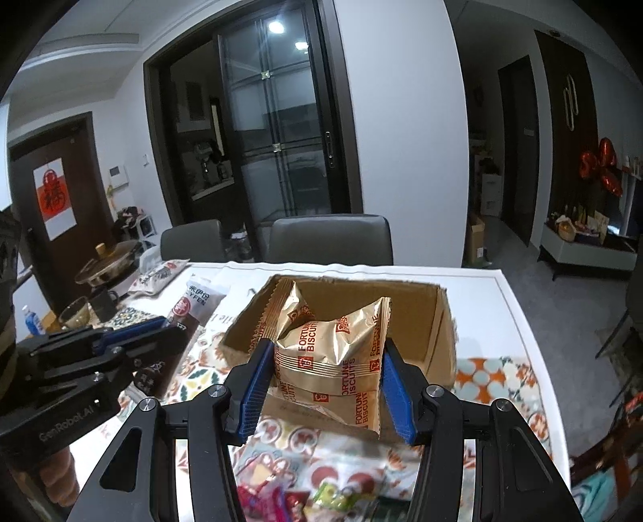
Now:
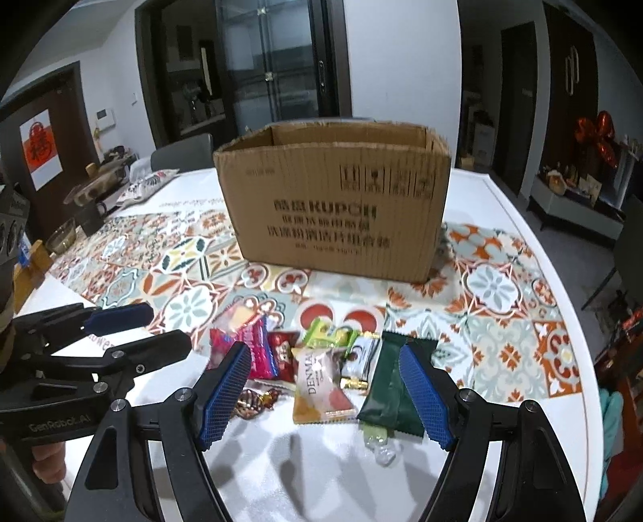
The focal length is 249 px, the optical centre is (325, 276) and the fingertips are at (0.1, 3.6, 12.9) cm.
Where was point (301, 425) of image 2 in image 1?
out of view
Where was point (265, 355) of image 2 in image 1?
[283, 516]
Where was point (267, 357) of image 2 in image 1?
[285, 518]
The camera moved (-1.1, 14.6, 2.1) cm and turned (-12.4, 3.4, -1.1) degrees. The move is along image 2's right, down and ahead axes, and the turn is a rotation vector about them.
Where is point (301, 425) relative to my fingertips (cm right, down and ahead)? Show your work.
In image 1: out of view, so can't triangulate
Estimated depth ~ 17.2 cm
Right of the camera ~ -1.9 cm
Down from the camera ~ 11.8 cm
Offset = (right, down, depth) - fingertips = (-1.9, 11.8, 17.2) - (0.1, 3.6, 12.9) = (-2.0, 8.2, 4.3) cm
Between the fingers? no
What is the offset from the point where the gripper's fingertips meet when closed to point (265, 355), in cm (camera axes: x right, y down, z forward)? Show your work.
In image 1: (283, 516)
Lens distortion: too large to triangulate
Estimated depth ~ 18.9 cm
Right of the camera ~ -4.8 cm
Down from the camera ~ 6.3 cm
Offset = (right, down, depth) - fingertips = (-4.8, 6.3, 18.9) - (0.1, 3.6, 12.9) = (-4.9, 2.7, 6.0) cm
Between the fingers? no
